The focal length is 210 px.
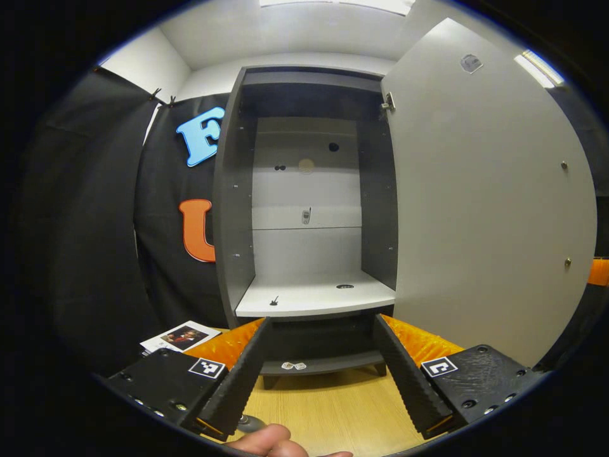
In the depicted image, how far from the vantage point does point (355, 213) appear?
2.015 feet

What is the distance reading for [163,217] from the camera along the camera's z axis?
0.733 m

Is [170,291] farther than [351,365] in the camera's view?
Yes

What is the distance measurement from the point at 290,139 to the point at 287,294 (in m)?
0.522

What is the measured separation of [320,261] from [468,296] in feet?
1.493

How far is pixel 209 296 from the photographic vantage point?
2.427 ft

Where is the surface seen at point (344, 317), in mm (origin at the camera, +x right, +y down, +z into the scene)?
(130, 349, 627)

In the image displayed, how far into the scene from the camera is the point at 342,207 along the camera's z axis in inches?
24.06

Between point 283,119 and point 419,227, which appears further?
point 283,119

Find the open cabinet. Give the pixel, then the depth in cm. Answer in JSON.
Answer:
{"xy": [227, 190], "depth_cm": 35.4}

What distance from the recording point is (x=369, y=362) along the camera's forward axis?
0.369m

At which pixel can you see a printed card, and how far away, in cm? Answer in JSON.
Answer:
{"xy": [180, 336], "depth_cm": 47.3}

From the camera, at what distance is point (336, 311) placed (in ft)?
1.159

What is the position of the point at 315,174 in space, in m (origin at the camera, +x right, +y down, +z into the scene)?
(0.032, -0.190, 0.606)

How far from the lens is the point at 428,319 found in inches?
10.10

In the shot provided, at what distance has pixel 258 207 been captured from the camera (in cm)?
59.1

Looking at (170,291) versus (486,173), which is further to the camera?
(170,291)

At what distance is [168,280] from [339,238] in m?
0.748

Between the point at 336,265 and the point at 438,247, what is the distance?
1.274ft
